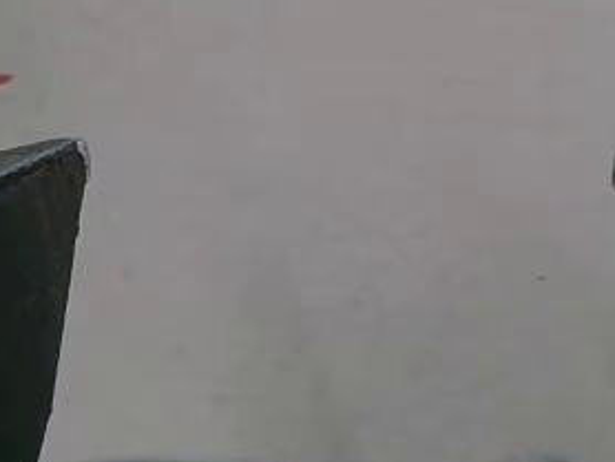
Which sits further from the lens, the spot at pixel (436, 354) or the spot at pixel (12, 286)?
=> The spot at pixel (436, 354).
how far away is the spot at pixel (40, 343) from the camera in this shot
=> 84 mm.
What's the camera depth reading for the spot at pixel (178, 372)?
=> 210 mm.
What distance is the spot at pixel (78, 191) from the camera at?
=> 101 mm.
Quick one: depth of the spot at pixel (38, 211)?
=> 85 mm.
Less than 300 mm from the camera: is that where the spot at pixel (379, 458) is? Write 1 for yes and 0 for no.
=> 1
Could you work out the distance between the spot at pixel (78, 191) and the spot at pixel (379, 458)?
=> 121 mm.
